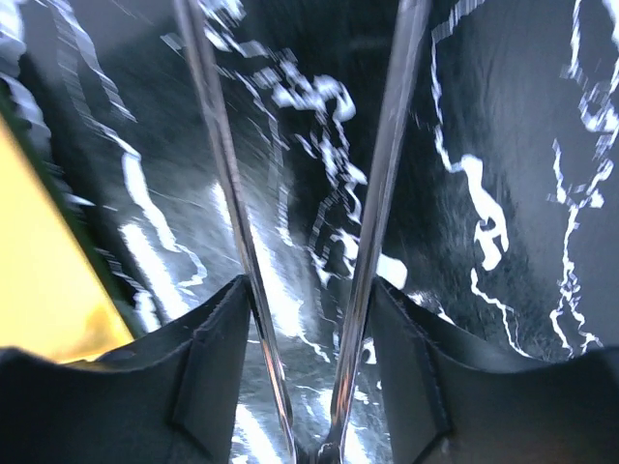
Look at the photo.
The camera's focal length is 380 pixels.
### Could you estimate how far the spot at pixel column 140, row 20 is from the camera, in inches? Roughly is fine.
Looks like 6 inches.

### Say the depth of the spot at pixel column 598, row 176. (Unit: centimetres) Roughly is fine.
It's roughly 15 centimetres from the lens.

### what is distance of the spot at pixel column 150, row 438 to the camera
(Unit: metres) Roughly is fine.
0.06 metres, roughly.

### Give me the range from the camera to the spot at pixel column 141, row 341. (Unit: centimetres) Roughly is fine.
I'd estimate 9 centimetres.

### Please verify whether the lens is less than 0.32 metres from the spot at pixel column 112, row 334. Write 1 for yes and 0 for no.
1

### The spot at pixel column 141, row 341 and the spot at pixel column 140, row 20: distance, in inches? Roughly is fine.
5 inches

